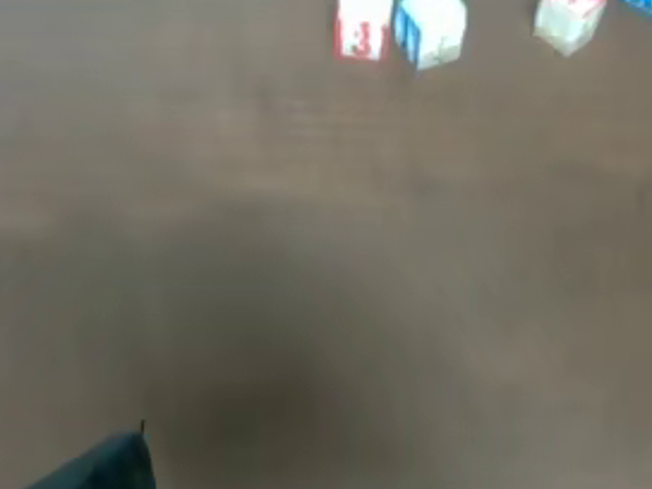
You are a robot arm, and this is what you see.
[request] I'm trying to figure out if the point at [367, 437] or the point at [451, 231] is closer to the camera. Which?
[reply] the point at [367, 437]
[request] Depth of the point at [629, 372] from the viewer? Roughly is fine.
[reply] about 35 centimeters
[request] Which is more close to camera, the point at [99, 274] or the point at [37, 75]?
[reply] the point at [99, 274]
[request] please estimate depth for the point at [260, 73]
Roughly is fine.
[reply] about 44 centimeters
